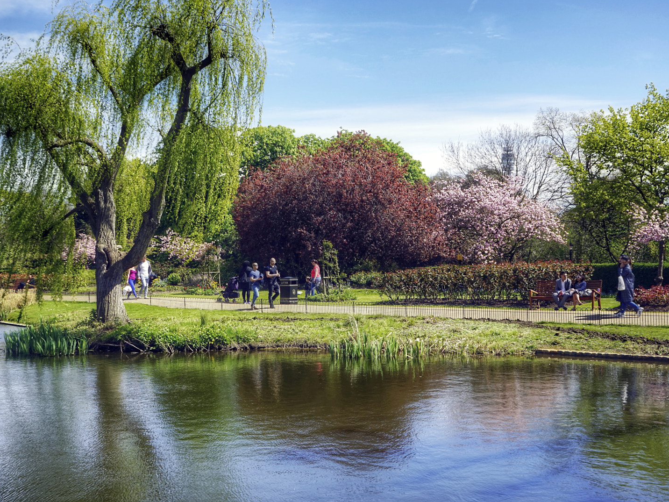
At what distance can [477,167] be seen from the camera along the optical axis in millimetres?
52186

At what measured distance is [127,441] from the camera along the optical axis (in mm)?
9197

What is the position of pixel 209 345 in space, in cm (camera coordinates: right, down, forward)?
(-340, 256, 1747)

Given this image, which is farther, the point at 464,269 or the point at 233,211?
the point at 233,211

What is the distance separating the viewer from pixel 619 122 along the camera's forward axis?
3401 cm

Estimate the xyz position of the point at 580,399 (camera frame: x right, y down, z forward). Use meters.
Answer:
(4.19, 2.53, 11.02)

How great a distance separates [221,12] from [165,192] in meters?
5.09

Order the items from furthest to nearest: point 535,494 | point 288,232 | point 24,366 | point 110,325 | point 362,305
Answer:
point 288,232, point 362,305, point 110,325, point 24,366, point 535,494

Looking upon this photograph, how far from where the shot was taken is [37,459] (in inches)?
335

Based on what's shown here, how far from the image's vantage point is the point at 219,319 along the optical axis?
19.6 meters

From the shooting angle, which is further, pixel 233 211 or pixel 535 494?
pixel 233 211

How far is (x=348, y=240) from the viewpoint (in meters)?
32.4

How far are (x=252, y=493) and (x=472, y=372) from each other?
7.70 meters

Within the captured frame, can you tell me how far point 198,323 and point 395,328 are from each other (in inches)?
221

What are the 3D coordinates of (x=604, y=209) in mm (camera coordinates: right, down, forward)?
(14824, -2264, 35542)

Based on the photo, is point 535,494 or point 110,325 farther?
point 110,325

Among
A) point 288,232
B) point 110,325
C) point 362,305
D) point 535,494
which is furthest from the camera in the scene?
point 288,232

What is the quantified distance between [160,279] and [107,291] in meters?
21.8

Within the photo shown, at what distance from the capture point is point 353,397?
11.6 meters

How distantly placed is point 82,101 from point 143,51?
2203mm

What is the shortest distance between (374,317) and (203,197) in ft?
20.2

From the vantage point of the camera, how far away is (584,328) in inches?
673

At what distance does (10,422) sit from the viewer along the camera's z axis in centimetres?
1042
